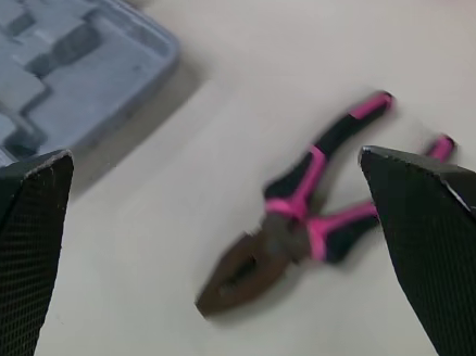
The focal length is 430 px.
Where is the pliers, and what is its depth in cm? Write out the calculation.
Pixel: (293, 236)
Endpoints: (273, 180), (344, 255)
Size in pixels = sqrt((344 - 273)**2 + (255 - 180)**2) = 103 px
Real size ~ 4.7 cm
Distance from the camera = focal length * real size / size in pixels = 430 * 4.7 / 103 = 19.6 cm
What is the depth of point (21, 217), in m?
0.071
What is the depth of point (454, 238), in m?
0.068
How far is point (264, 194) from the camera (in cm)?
21.8
